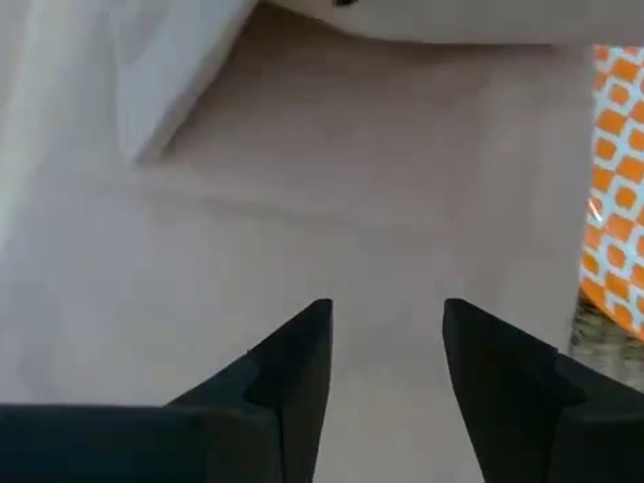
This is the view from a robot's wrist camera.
Q: Need depth of the surface at [26, 400] from the camera. Measure in cm. Format: JSON
A: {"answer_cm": 18.3}
Q: Give the depth of the surface at [392, 223] relative to the camera. Measure in cm. Format: JSON
A: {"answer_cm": 19.1}
Q: How far does the camera sit from the surface at [168, 354] in cm? Format: JSON
A: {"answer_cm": 18.5}
Q: Taking 30 centimetres as the threshold, is the surface at [2, 307] beyond it from the camera? Format: JSON
A: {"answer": false}
Q: In this picture, how far from the camera is the surface at [510, 305] in cm? Format: JSON
A: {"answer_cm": 18.2}
